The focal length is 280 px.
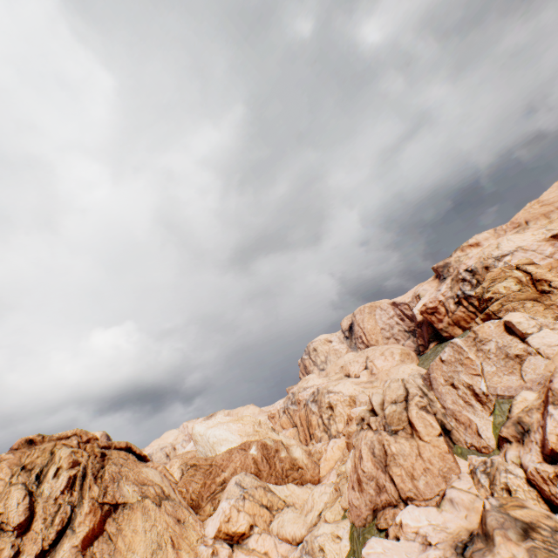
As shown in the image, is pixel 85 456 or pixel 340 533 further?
pixel 85 456

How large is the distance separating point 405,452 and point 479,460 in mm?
5465

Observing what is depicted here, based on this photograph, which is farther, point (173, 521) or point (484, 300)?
point (173, 521)

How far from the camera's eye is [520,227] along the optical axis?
76.8 metres

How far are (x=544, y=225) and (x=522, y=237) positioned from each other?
760 centimetres

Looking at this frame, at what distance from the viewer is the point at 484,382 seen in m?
23.1

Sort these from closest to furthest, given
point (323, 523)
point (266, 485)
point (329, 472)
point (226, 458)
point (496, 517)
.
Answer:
point (496, 517) → point (323, 523) → point (266, 485) → point (226, 458) → point (329, 472)

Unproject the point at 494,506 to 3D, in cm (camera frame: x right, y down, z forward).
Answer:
(1274, 1341, 1647)

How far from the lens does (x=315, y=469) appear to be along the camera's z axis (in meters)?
52.8

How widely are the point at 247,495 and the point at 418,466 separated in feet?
88.7

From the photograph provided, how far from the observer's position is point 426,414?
24.3 metres

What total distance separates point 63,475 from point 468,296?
83.4 m

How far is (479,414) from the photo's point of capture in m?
22.9

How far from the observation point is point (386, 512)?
23578 mm

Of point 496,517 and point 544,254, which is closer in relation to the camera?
point 496,517

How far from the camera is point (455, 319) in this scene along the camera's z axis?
2913 inches

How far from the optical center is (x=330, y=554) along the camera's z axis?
25.6 meters

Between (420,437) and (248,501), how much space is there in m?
27.9

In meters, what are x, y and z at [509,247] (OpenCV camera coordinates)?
(54.60, -7.54, 66.06)

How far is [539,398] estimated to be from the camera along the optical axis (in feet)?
64.3

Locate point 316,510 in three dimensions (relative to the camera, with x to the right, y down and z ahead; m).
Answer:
(4.62, 28.86, 34.78)

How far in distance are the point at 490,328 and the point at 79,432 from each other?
54276 mm

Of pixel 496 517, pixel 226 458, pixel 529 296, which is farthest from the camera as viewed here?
pixel 226 458
